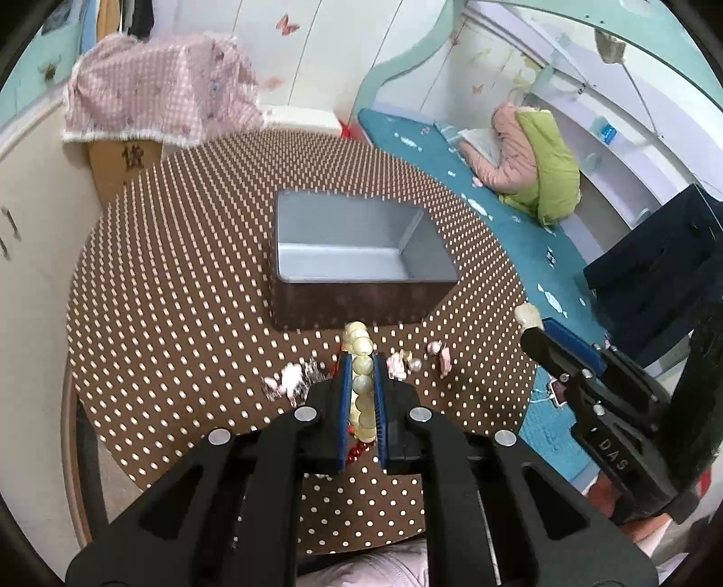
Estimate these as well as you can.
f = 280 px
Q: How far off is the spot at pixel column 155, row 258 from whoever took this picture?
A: 21.3 cm.
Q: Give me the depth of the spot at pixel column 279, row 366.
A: 20.0 cm.
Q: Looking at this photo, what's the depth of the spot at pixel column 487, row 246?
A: 38.5 cm.
